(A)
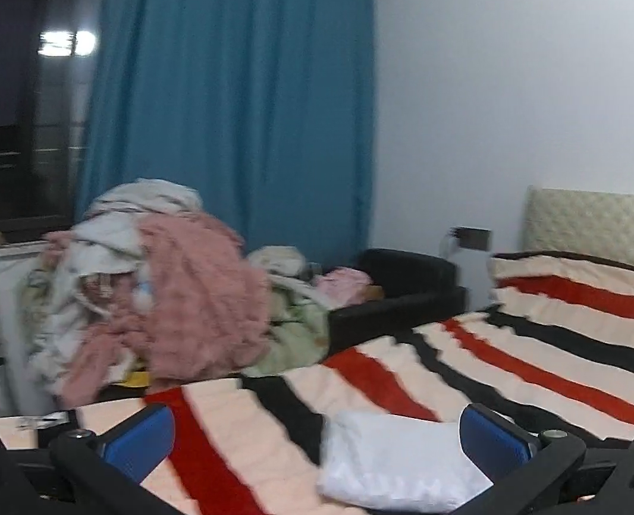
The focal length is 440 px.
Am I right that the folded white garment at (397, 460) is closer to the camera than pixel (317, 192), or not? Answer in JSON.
{"result": true}
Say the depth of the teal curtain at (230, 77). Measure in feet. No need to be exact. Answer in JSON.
{"result_ft": 7}
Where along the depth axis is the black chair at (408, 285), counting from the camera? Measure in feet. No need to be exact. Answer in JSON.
{"result_ft": 7}
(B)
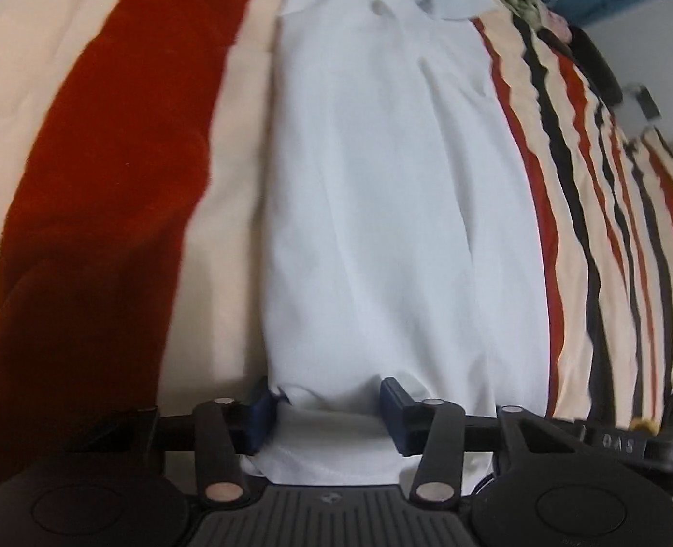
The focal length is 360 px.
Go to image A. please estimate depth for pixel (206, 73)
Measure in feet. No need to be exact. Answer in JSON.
{"result_ft": 6}
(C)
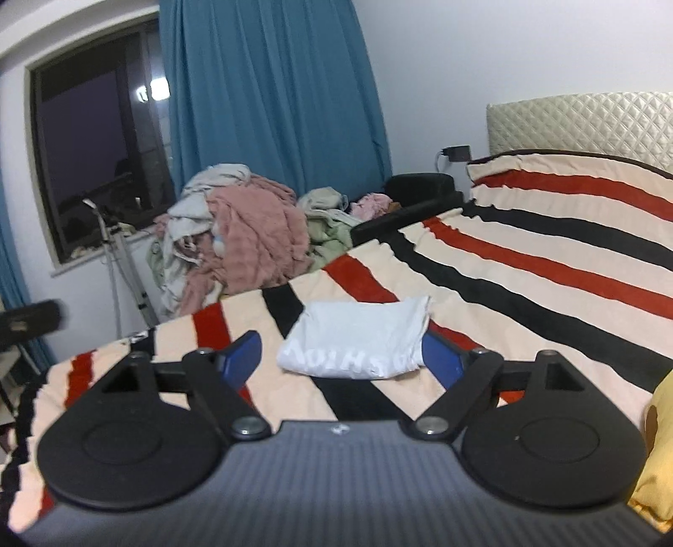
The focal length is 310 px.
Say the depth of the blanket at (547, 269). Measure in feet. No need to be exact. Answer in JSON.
{"result_ft": 2}
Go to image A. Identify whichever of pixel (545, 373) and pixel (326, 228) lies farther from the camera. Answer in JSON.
{"result": "pixel (326, 228)"}
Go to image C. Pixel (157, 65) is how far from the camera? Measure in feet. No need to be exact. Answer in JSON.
{"result_ft": 5}
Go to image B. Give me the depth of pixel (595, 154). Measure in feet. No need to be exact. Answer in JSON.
{"result_ft": 2}
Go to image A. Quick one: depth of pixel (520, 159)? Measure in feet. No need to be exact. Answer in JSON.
{"result_ft": 5}
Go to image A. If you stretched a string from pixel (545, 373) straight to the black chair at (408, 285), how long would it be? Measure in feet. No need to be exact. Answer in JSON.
{"result_ft": 4}
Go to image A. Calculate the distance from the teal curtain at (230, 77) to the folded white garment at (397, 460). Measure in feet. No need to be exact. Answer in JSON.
{"result_ft": 6}
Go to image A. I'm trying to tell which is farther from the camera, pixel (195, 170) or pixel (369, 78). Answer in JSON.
{"result": "pixel (369, 78)"}
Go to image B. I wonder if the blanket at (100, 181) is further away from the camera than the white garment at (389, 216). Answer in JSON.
{"result": false}
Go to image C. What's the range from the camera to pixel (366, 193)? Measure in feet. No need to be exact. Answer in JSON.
{"result_ft": 7}
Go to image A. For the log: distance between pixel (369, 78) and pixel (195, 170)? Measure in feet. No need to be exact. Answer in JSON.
{"result_ft": 4}
